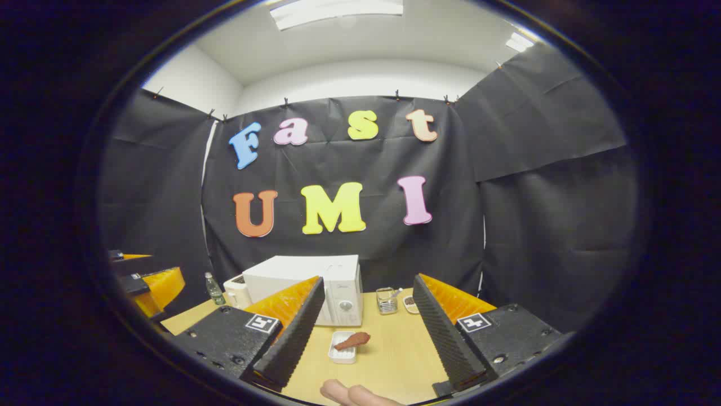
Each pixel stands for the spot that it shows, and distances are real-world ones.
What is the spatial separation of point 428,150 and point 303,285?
3.702ft

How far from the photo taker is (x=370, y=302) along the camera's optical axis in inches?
29.24

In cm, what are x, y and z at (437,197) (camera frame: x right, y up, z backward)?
(44.1, 6.9, -100.6)

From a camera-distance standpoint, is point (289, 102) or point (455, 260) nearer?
point (455, 260)

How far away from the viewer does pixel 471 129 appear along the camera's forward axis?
942 mm

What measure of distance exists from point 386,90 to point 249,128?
1.08 m

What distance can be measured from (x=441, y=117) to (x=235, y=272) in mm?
1887

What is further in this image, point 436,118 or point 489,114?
point 436,118

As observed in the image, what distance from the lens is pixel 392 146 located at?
105.1cm

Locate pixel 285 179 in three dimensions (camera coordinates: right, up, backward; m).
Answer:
(-0.477, 0.191, -1.012)

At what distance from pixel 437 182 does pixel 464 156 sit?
30.6cm

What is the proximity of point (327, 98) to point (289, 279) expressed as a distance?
128.9 centimetres

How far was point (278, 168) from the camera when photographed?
1004 mm

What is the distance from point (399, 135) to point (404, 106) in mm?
302

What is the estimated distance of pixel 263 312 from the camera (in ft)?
0.26

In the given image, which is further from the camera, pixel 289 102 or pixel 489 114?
pixel 289 102

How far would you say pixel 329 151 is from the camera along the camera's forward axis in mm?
1053

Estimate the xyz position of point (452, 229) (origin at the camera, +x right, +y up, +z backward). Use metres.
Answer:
(0.533, -0.152, -0.982)

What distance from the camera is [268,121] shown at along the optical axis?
1.01 m

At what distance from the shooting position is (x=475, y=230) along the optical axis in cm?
96.4

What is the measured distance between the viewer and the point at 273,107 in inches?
40.41
